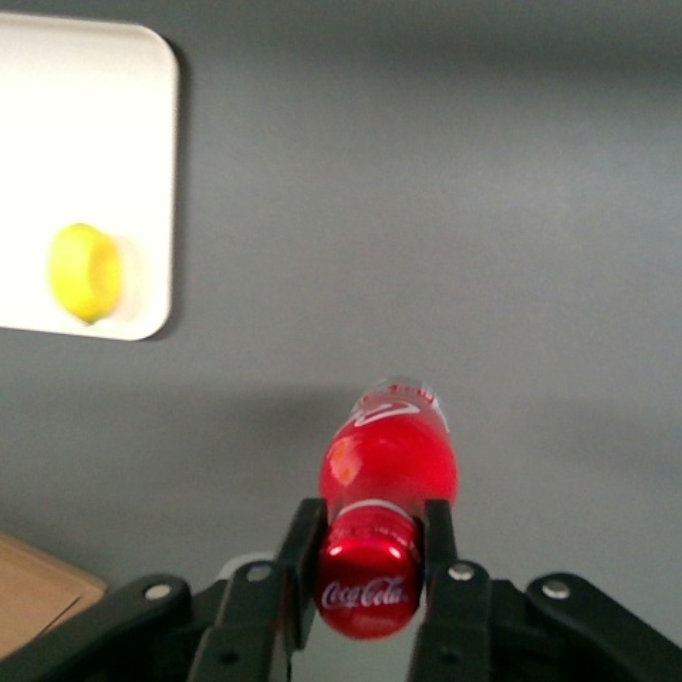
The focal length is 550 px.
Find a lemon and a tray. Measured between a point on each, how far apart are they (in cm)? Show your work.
Lemon: pixel (84, 272), depth: about 44.7 cm
Tray: pixel (26, 141), depth: about 47.7 cm
Difference in the image plane: about 13.8 cm
Depth difference = 47.7 - 44.7 = 3.0 cm
Distance = sqrt(difference in the image plane^2 + depth difference^2) = sqrt(13.8^2 + 3.0^2) = 14.1 cm
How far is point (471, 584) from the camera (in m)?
0.103
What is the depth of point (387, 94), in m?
0.465
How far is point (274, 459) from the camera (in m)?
0.518
